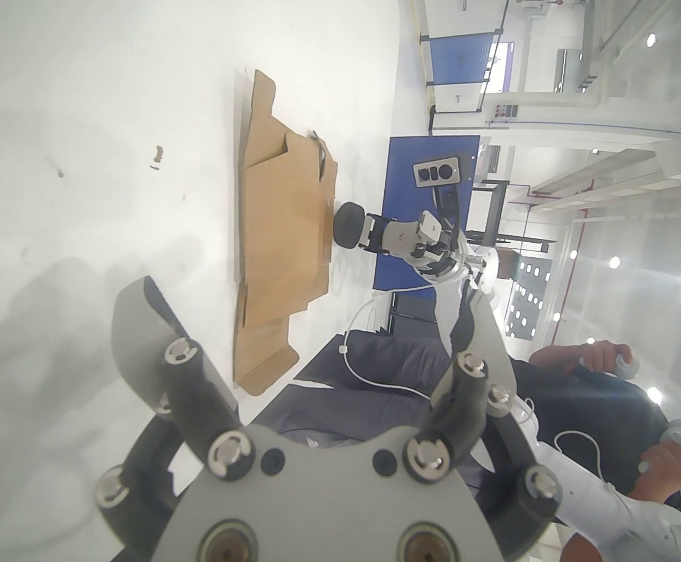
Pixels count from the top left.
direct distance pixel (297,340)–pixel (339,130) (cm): 25.7
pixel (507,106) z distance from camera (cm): 478.1
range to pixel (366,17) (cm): 34.3
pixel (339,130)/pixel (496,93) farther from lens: pixel (496,93)
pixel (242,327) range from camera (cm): 20.3
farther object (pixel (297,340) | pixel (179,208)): pixel (297,340)
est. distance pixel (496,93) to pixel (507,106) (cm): 31.4
